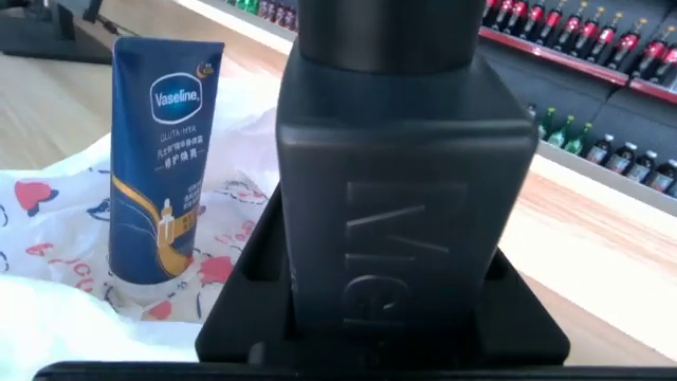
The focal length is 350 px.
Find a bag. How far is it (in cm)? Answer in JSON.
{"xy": [53, 221], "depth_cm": 23.8}
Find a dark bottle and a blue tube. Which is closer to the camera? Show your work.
Dark bottle: pixel (402, 181), depth: about 5.1 cm
Blue tube: pixel (164, 159), depth: about 21.6 cm
Comparison: 5.1 < 21.6
Answer: dark bottle
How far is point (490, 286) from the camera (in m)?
0.079
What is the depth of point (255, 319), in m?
0.070
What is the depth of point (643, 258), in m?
0.371
